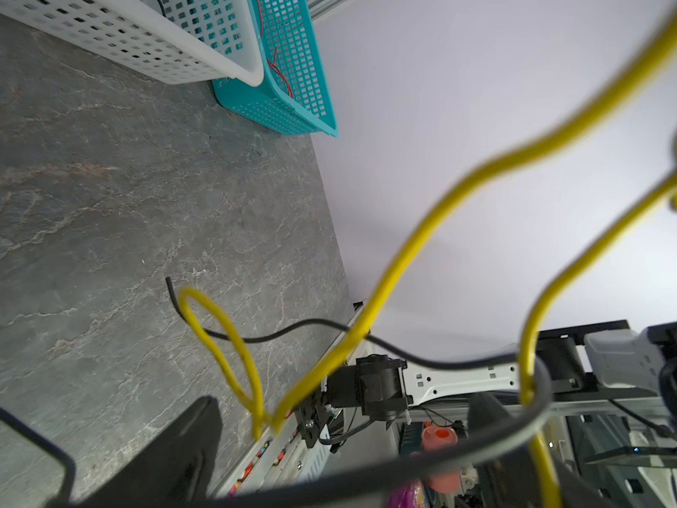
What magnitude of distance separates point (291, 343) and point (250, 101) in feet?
1.095

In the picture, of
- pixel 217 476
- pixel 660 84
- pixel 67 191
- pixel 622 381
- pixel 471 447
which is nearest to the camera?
pixel 471 447

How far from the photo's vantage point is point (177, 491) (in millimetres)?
78

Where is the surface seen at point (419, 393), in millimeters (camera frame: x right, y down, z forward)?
(122, 197, 433)

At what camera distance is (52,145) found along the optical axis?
0.218 meters

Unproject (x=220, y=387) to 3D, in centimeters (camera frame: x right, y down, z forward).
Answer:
(-12.8, 13.6, 31.2)

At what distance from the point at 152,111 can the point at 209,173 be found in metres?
0.084

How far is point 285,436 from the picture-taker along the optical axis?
39.9 cm

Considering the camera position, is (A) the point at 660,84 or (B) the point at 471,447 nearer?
(B) the point at 471,447

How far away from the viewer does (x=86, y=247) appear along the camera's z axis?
0.224 metres

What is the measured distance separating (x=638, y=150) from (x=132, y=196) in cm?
87.2

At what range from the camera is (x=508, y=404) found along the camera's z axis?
49.6 centimetres

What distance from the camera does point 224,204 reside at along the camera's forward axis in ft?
1.239

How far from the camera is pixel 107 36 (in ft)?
0.750

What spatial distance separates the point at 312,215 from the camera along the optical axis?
0.623 meters

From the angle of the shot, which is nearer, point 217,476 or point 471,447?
point 471,447

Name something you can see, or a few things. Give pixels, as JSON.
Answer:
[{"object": "yellow cable", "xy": [395, 268]}, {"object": "black cable", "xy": [543, 396]}]

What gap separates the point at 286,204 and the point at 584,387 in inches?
20.37
